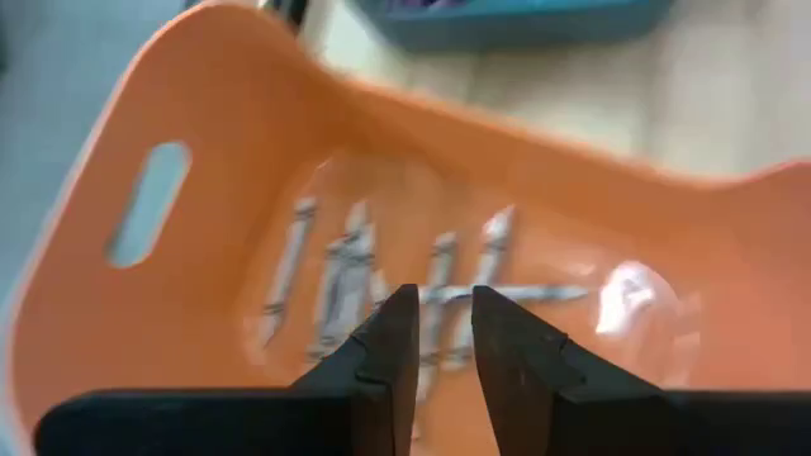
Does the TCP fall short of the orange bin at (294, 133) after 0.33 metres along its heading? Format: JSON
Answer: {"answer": false}
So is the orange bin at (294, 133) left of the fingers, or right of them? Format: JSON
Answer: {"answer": "left"}
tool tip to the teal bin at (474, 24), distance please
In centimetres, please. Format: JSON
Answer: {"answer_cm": 17.5}
